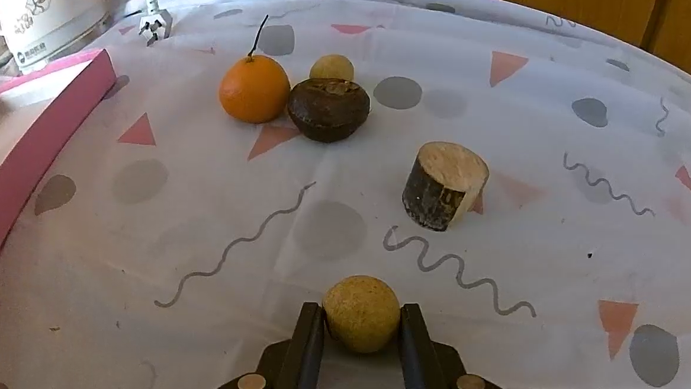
If a photographer sorted just the small yellow fruit at pixel column 362, row 310 and the dark brown round fruit at pixel column 326, row 109 into near and far layers, would the small yellow fruit at pixel column 362, row 310 go in the foreground or the background?
A. the foreground
B. the background
A
Viewed upside down, would the small yellow fruit at pixel column 362, row 310 look higher in the photo than the dark brown round fruit at pixel column 326, row 109?
A. no
B. yes
B
